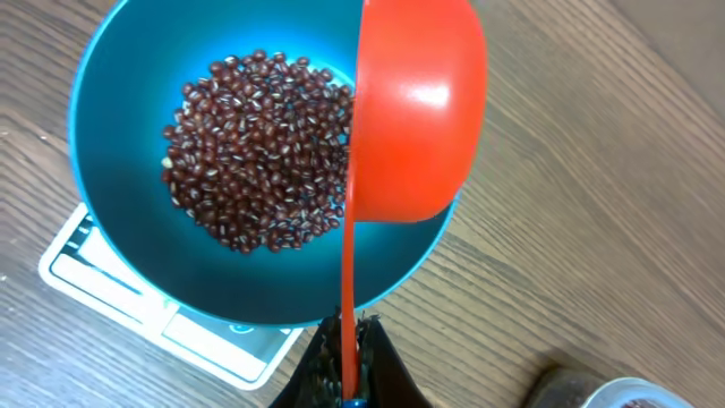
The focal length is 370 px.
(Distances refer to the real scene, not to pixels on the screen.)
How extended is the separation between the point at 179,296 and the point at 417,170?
0.372 ft

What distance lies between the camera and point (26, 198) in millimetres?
221

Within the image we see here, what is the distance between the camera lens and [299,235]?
0.705 feet

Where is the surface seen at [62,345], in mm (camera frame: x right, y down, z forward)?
(-183, 88, 225)

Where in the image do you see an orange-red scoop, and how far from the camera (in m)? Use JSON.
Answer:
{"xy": [419, 113], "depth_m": 0.091}

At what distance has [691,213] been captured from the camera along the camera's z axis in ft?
1.140

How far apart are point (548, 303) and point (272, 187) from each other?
0.823 ft

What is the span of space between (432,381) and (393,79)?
10.27 inches

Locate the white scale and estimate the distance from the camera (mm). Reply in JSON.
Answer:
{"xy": [103, 285], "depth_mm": 216}

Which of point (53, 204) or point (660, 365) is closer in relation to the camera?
point (53, 204)

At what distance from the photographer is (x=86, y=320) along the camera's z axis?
228mm

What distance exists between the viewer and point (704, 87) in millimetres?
351

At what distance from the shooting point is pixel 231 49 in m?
0.203

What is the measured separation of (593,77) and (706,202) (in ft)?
0.563

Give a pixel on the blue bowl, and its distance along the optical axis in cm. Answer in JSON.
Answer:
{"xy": [114, 103], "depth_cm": 15.9}

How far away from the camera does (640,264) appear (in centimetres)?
33.3

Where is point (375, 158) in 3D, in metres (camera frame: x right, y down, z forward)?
(0.004, -0.011, 0.093)

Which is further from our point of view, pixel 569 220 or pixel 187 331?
pixel 569 220

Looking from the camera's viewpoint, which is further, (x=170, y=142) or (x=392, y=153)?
(x=170, y=142)

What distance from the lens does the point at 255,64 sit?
20.7 centimetres
